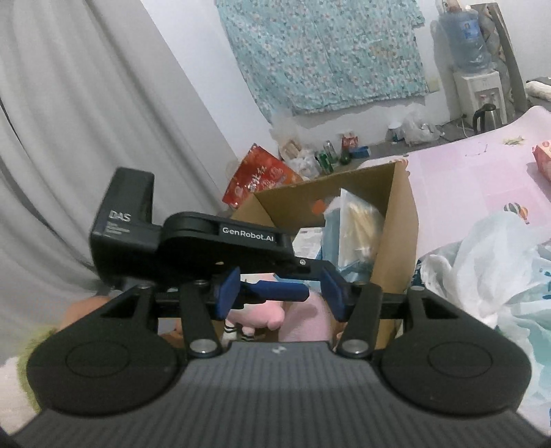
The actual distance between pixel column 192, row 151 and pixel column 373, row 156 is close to 4 feet.
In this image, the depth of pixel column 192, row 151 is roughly 5 feet.
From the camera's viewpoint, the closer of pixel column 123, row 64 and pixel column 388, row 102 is pixel column 123, row 64.
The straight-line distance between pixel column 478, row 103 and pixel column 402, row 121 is 2 feet.
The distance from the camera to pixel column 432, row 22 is 4 feet.
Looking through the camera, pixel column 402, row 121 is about 5 feet away.
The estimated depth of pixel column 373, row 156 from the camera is 6 feet.
